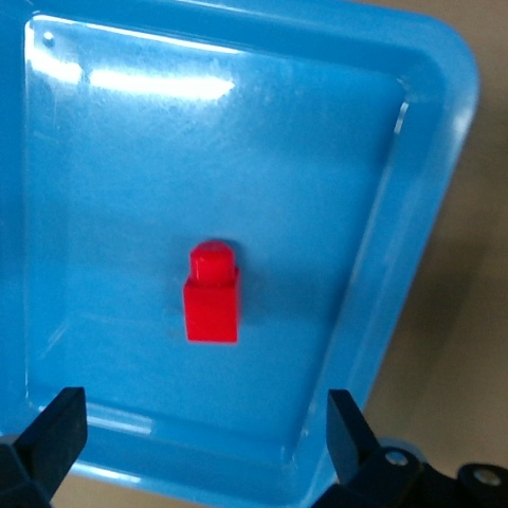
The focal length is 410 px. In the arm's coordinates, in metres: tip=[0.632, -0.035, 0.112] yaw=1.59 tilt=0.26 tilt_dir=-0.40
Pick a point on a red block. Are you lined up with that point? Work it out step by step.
Red block: pixel (213, 285)
Going straight down, the gripper lands at: (230, 317)
Gap right in the image ≈ -0.010 m
Gap up in the image ≈ 0.019 m
Image right, in the arm's axes = (cos(yaw), sin(yaw)) = (cos(1.59), sin(1.59)) = (-0.019, 1.000)
Image up, in the arm's axes = (-sin(yaw), cos(yaw)) = (-1.000, -0.019)
Move = gap right * image right + gap up * image up = -0.010 * (-0.019, 1.000) + 0.019 * (-1.000, -0.019) = (-0.019, -0.010) m
Target = tip + move = (0.632, -0.035) + (-0.019, -0.010) = (0.613, -0.045) m
Distance to move = sqrt((-0.019)^2 + (-0.010)^2) = 0.021 m
Lined up (within 0.02 m)? 0.021 >= 0.02, so no
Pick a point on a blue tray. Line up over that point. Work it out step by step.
Blue tray: pixel (133, 131)
Going straight down, the gripper lands at: (230, 317)
Gap right in the image ≈ -0.057 m
Gap up in the image ≈ 0.106 m
Image right, in the arm's axes = (cos(yaw), sin(yaw)) = (cos(1.59), sin(1.59)) = (-0.019, 1.000)
Image up, in the arm's axes = (-sin(yaw), cos(yaw)) = (-1.000, -0.019)
Move = gap right * image right + gap up * image up = -0.057 * (-0.019, 1.000) + 0.106 * (-1.000, -0.019) = (-0.105, -0.059) m
Target = tip + move = (0.632, -0.035) + (-0.105, -0.059) = (0.527, -0.094) m
Distance to move = sqrt((-0.105)^2 + (-0.059)^2) = 0.120 m
Already lined up (within 0.02 m)? 0.120 >= 0.02, so no
